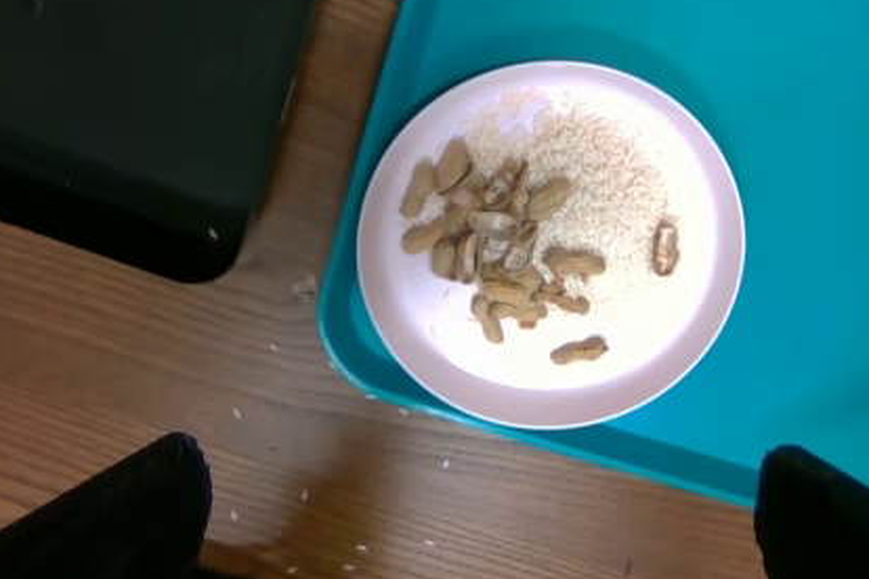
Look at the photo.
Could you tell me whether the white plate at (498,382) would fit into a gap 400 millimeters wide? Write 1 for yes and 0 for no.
1
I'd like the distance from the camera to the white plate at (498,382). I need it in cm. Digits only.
36
